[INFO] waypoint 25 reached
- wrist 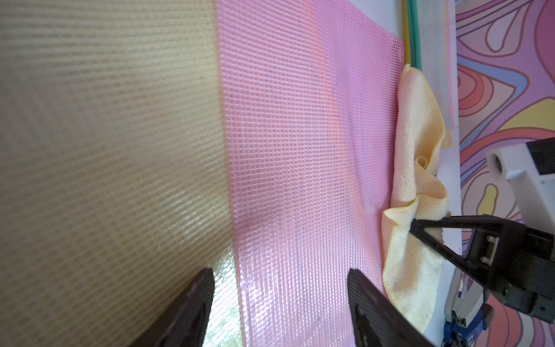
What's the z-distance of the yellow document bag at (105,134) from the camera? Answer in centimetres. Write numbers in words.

seven centimetres

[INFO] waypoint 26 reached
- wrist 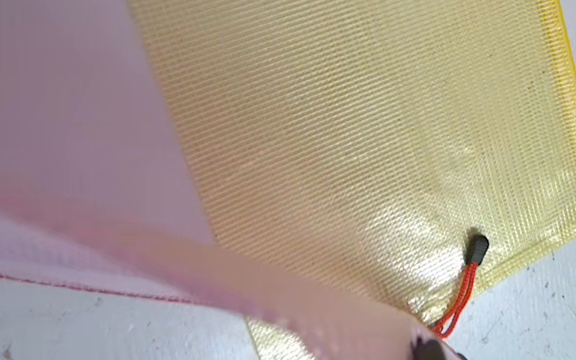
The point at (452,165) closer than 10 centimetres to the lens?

no

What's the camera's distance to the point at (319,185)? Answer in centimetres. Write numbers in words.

twenty-eight centimetres

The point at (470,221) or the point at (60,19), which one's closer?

the point at (60,19)

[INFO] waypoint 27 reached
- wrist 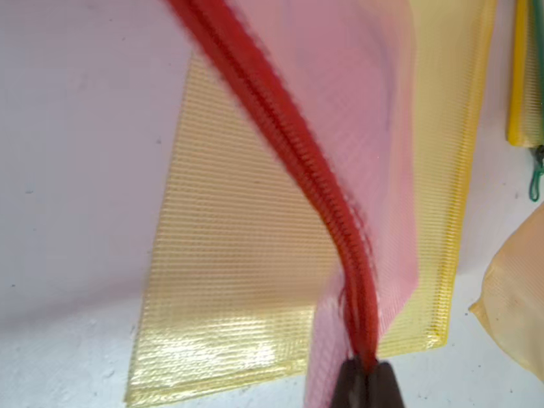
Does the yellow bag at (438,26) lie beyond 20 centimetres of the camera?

yes

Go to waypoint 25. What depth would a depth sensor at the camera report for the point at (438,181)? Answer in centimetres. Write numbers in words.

twenty-three centimetres

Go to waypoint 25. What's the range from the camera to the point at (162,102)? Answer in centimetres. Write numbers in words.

eight centimetres

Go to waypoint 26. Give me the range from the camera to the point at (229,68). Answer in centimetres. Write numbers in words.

twenty-six centimetres

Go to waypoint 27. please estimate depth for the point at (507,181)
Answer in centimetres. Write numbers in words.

thirty-eight centimetres

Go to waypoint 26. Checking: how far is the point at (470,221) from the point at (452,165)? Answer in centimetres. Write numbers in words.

four centimetres

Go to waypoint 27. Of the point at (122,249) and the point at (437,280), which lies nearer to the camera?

the point at (122,249)

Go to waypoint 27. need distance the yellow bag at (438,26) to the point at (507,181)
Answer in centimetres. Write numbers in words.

sixteen centimetres

